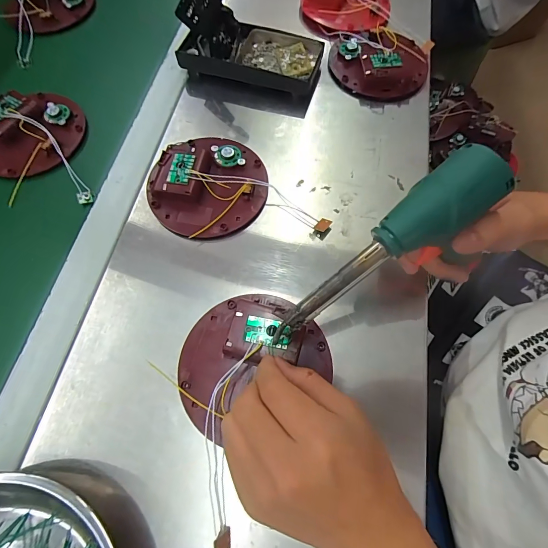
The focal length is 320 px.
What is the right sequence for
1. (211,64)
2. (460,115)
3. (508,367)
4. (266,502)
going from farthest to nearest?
(460,115)
(211,64)
(508,367)
(266,502)

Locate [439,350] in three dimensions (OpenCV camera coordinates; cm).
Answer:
(22.2, 10.2, 43.2)

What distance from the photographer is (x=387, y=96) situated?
38.8 centimetres

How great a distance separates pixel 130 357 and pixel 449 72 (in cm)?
114.1

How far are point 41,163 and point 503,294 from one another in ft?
1.876

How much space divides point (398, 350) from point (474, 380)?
25.0 centimetres

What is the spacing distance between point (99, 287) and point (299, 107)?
0.306 metres

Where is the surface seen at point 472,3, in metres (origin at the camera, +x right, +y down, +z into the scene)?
(0.465, -0.633, 0.758)

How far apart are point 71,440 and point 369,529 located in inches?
8.66

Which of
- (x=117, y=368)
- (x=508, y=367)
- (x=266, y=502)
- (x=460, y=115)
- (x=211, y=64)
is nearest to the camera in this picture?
(x=266, y=502)

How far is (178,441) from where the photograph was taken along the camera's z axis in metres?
0.245

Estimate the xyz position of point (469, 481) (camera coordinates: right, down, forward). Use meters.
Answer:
(0.181, 0.192, 0.300)

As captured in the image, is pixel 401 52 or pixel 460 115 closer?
pixel 401 52

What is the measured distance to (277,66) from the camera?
393 mm

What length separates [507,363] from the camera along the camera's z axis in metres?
0.317

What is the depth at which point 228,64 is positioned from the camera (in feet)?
1.234

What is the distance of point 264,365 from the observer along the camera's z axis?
8.52 inches

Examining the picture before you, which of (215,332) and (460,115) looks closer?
(215,332)

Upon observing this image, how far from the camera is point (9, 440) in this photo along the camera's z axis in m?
0.251

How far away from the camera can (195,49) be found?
0.406 m

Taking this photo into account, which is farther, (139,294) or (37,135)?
(37,135)

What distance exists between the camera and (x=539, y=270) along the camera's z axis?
412mm

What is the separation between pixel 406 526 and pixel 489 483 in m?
0.156
